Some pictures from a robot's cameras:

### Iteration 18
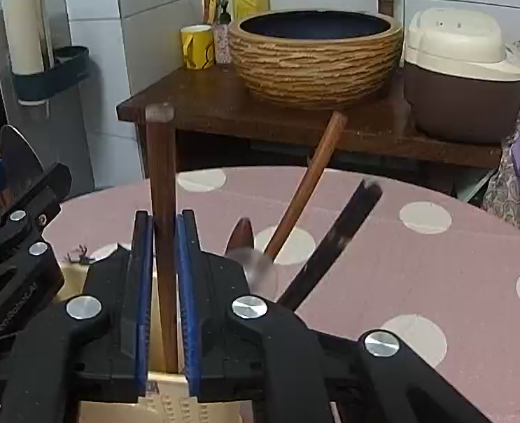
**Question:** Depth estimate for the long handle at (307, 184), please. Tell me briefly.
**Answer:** 20.6 centimetres from the camera.

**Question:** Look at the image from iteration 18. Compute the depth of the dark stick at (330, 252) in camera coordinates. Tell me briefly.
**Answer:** Around 14.6 centimetres.


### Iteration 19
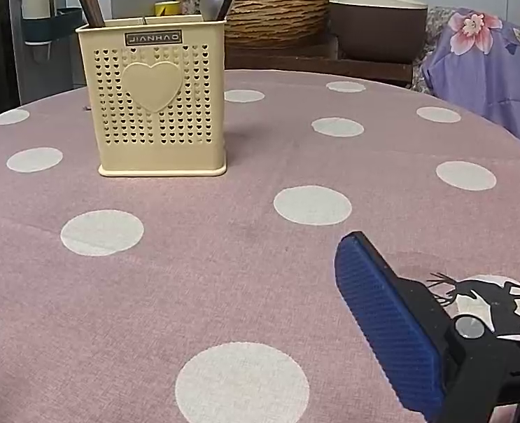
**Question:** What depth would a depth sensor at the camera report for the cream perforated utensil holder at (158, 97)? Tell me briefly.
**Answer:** Roughly 38.6 centimetres from the viewpoint.

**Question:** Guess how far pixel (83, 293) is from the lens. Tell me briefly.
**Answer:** Roughly 27.6 centimetres.

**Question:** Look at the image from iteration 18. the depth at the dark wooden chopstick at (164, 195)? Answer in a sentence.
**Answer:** It's 11.6 centimetres away.

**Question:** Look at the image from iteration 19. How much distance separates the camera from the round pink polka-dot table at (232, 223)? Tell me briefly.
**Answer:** Roughly 36.2 centimetres.

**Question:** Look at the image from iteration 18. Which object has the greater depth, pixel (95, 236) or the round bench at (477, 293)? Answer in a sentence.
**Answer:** That would be pixel (95, 236).

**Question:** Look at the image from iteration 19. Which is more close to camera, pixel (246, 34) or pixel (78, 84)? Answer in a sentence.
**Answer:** Pixel (246, 34) is nearer.

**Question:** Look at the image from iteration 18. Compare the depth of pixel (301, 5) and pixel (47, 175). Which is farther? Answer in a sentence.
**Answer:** The farther one is pixel (301, 5).

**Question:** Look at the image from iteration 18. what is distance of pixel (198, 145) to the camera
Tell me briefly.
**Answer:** Around 96.6 centimetres.

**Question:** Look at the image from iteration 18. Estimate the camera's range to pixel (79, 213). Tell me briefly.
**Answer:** Maybe 54.5 centimetres.

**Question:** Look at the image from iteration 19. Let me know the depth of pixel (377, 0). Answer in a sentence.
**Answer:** It's 80.6 centimetres away.

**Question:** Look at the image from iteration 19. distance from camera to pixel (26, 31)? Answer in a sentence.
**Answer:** Pixel (26, 31) sits about 88.4 centimetres away.

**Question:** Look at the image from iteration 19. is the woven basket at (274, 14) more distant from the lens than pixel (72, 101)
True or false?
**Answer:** true

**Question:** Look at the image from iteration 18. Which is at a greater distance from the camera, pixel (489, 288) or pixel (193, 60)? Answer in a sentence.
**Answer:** Pixel (193, 60), it's more distant.

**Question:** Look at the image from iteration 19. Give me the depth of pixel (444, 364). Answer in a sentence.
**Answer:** It's 7.6 centimetres away.

